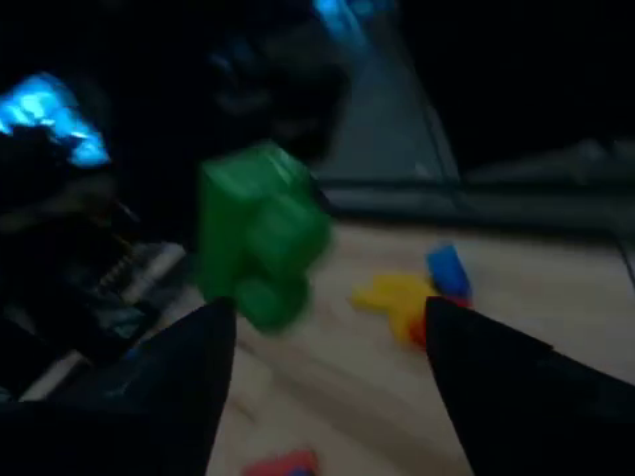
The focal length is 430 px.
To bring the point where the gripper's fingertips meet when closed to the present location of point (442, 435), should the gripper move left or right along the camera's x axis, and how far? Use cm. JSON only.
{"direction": "right", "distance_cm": 10.2}

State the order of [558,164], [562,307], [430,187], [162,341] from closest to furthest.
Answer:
[162,341], [562,307], [558,164], [430,187]

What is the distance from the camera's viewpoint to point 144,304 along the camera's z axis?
743 millimetres

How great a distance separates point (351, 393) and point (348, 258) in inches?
8.19

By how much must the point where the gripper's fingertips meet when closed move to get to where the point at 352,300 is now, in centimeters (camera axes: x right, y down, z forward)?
(3.7, 5.7, 41.5)

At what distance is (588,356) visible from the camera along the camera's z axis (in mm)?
368

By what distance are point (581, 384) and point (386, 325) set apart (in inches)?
16.92

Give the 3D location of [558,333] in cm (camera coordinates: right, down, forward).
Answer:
(21.4, 8.5, 39.3)

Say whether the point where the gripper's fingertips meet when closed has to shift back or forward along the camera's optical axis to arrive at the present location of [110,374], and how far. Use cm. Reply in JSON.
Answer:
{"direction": "back", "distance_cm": 4.6}

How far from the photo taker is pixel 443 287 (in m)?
0.46

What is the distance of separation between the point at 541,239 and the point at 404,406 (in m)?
0.23

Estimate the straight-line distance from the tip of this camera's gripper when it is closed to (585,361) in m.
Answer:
0.34

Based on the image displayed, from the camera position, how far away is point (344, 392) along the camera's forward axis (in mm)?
448

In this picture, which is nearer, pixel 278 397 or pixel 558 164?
pixel 278 397

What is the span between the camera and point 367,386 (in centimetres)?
44.1

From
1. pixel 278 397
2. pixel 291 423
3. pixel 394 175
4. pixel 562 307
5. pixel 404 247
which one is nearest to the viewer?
pixel 562 307

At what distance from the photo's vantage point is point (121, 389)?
5.9cm

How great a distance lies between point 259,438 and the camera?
1.487ft

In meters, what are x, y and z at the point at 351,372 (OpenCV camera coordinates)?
(0.035, 0.144, 0.463)

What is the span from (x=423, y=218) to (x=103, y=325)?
0.54 metres

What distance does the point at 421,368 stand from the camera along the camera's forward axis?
428mm

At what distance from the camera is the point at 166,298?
746 millimetres

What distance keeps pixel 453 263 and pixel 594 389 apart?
1.364 ft

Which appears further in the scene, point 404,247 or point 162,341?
point 404,247

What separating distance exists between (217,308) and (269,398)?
42.9 cm

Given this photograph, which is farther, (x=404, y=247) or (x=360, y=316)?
(x=404, y=247)

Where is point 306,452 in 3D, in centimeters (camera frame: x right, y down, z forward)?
(-1.1, 20.3, 40.4)
